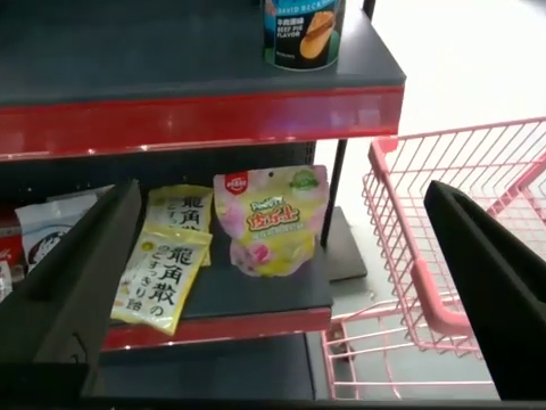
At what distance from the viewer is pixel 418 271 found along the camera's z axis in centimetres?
46.3

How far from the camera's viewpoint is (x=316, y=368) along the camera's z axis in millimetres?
1039

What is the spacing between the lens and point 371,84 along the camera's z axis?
309mm

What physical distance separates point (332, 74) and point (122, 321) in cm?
51.2

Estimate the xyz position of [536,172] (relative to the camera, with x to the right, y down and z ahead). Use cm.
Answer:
(49.1, -6.1, 72.7)

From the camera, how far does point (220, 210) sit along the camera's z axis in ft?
1.888

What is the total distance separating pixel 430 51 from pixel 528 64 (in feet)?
1.687

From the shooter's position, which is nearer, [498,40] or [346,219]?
[346,219]

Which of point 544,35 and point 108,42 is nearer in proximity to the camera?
point 108,42

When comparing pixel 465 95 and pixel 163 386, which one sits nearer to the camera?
pixel 163 386

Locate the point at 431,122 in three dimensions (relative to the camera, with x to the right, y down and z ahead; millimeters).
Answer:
(754, -394, 1832)

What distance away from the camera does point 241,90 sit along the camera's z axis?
292mm

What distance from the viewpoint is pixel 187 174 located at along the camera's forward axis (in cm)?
79.9

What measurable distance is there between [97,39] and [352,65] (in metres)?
0.239

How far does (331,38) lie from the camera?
0.300 m

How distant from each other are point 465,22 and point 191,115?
266.7cm

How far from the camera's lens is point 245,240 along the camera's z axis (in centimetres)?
61.9
